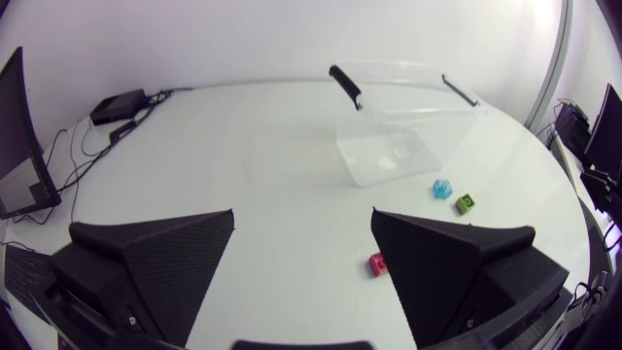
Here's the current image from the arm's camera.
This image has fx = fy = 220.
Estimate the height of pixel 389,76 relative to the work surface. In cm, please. 14.9cm
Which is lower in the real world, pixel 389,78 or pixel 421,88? pixel 421,88
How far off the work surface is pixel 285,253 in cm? 0.0cm
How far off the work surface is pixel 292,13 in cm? 23.4cm
